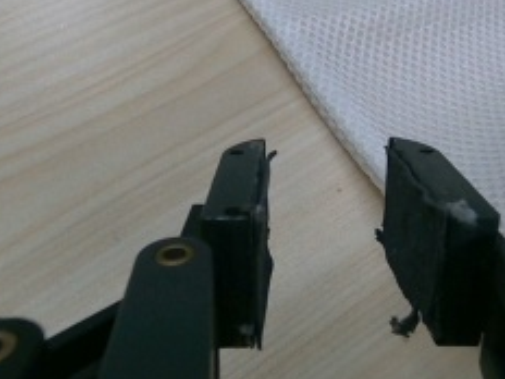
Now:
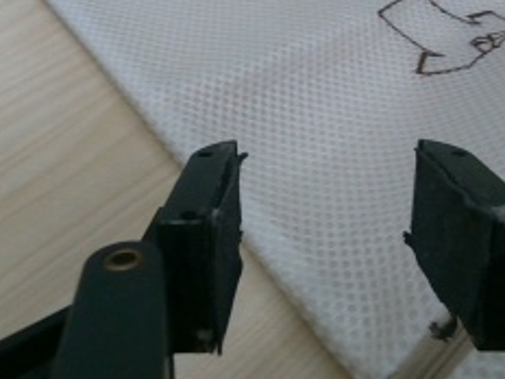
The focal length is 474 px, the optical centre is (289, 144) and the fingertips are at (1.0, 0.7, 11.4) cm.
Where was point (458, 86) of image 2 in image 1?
out of view
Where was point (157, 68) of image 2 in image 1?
out of view
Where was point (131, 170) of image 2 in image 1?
[254, 91]
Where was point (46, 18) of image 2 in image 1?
out of view
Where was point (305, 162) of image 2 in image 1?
[435, 113]
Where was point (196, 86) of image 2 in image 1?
[331, 22]
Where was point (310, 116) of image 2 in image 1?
[441, 69]
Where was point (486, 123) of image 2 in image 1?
out of view
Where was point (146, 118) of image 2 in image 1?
[280, 47]
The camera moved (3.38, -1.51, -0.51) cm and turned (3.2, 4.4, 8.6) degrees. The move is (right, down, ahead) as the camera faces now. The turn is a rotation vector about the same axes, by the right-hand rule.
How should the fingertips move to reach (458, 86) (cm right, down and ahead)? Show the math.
In image 1: out of view, so can't triangulate
Depth ~ 21.4 cm
Right of the camera = (x - centre x) * depth / focal length = (458 - 289) * 21.4 / 474 = 7.6 cm
Down from the camera = (y - centre y) * depth / focal length = (86 - 144) * 21.4 / 474 = -2.6 cm
Offset = (right, down, depth) - fingertips = (7.6, -2.6, 21.4) - (1.0, 0.7, 11.4) = (6.6, -3.3, 10.0) cm
Between the fingers? no
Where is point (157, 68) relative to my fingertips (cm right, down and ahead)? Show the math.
In image 1: out of view, so can't triangulate
Depth ~ 21.2 cm
Right of the camera = (x - centre x) * depth / focal length = (157 - 289) * 21.2 / 474 = -5.9 cm
Down from the camera = (y - centre y) * depth / focal length = (68 - 144) * 21.2 / 474 = -3.4 cm
Offset = (right, down, depth) - fingertips = (-5.9, -3.4, 21.2) - (1.0, 0.7, 11.4) = (-6.9, -4.1, 9.8) cm
Between the fingers? no
